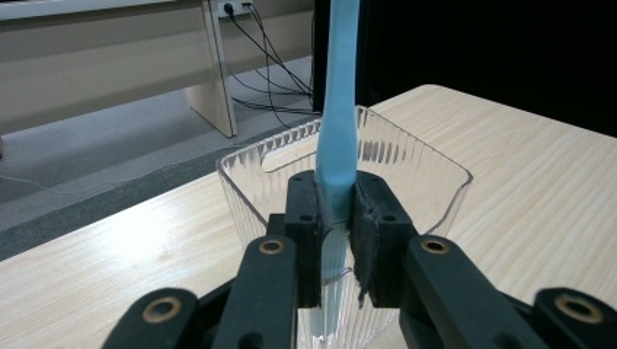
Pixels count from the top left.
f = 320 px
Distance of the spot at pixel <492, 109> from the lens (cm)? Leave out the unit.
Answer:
45.5
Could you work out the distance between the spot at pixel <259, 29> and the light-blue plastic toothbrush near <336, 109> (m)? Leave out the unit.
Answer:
1.415
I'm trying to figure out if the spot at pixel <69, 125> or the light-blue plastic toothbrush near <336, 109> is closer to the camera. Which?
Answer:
light-blue plastic toothbrush near <336, 109>
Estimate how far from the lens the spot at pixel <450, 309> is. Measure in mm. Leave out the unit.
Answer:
52
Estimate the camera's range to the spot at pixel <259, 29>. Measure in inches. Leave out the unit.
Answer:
53.1
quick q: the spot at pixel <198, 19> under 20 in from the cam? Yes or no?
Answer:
no
